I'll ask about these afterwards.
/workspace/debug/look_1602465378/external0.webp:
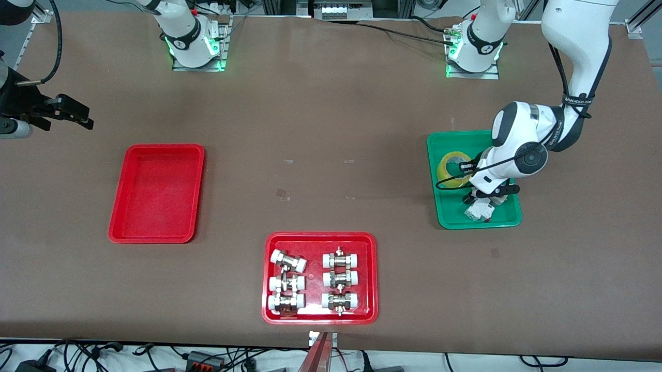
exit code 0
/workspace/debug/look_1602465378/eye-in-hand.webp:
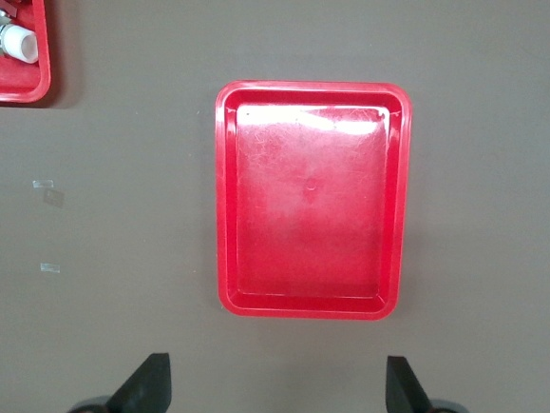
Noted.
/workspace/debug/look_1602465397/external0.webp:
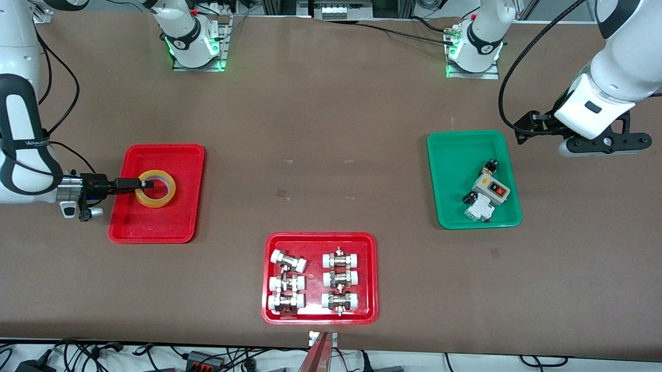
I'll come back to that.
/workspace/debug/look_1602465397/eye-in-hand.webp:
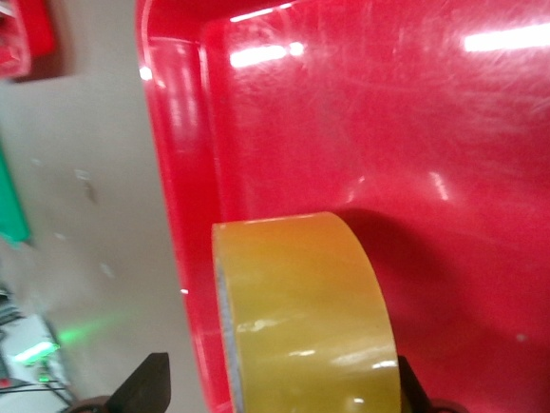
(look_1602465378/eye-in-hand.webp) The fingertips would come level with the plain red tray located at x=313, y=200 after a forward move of 38.5 cm.
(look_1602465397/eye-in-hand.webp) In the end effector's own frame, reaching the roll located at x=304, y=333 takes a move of 1.0 cm right, 3.4 cm up and 4.8 cm back.
